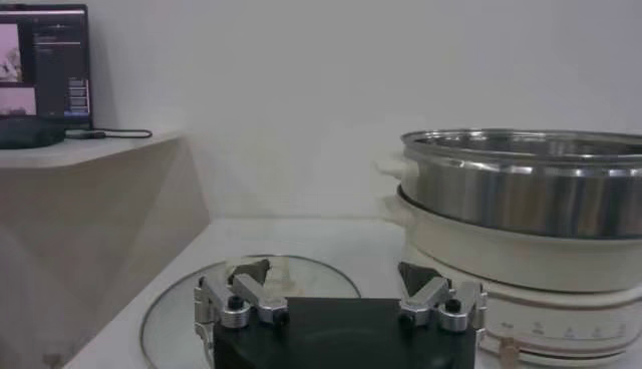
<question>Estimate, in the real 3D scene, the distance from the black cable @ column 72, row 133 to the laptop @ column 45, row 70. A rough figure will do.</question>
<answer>Roughly 25 cm.</answer>
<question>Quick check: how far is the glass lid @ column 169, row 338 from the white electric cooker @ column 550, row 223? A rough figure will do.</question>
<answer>Roughly 43 cm.</answer>
